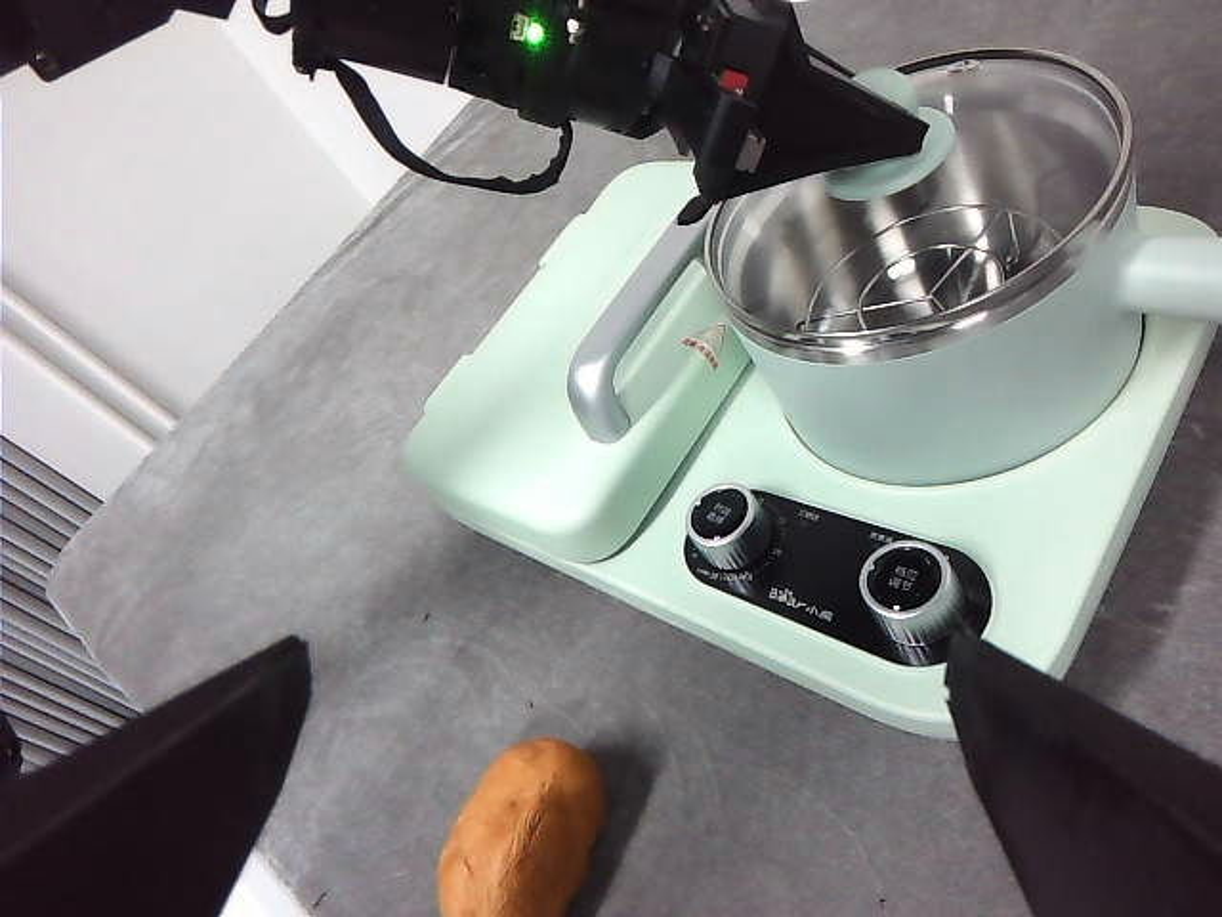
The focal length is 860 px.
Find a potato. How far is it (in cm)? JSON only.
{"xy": [526, 828], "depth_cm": 35.4}
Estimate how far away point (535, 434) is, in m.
0.44
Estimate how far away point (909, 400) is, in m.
0.31
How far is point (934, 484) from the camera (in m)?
0.35
